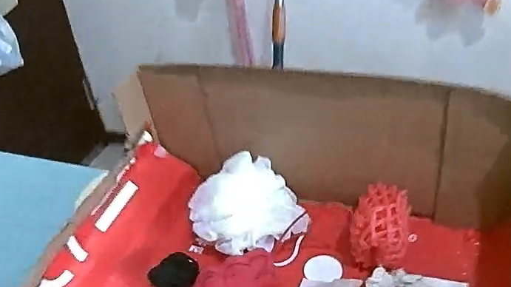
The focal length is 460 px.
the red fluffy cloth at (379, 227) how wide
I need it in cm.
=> 4.5
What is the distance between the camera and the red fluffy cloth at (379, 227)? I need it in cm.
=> 34.0
